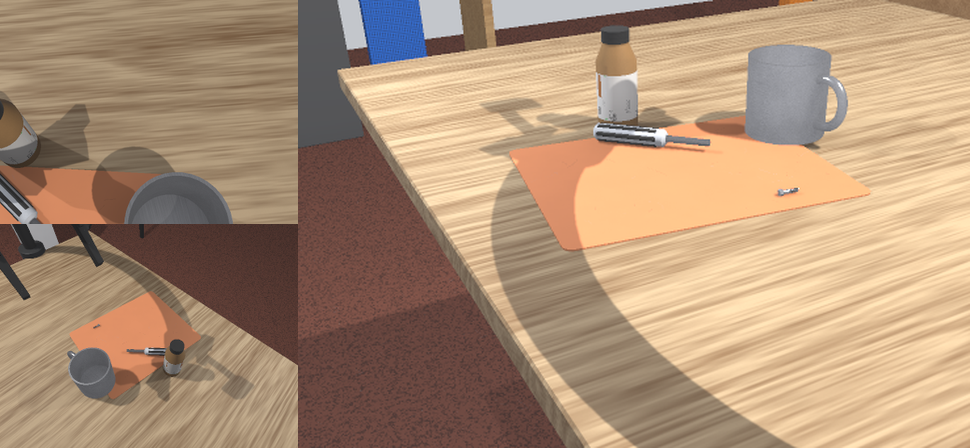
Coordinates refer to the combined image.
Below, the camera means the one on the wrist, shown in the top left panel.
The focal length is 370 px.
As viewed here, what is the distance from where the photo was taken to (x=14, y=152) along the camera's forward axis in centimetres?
34.8

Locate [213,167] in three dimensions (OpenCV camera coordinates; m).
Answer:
(0.068, 0.058, 0.395)

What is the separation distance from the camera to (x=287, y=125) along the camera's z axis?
1.366 feet

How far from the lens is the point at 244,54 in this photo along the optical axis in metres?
0.451

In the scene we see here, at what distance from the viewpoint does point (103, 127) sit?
41.0 centimetres

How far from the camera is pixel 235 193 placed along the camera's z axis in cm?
38.5

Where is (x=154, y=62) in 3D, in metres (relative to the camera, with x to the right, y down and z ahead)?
(0.007, -0.058, 0.444)

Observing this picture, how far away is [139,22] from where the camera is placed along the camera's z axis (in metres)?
0.466

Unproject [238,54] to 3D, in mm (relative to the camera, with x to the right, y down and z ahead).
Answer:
(106, -67, 451)

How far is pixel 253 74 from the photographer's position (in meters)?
0.441

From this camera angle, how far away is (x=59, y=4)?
1.556 ft

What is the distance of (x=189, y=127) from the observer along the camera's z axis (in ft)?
1.353
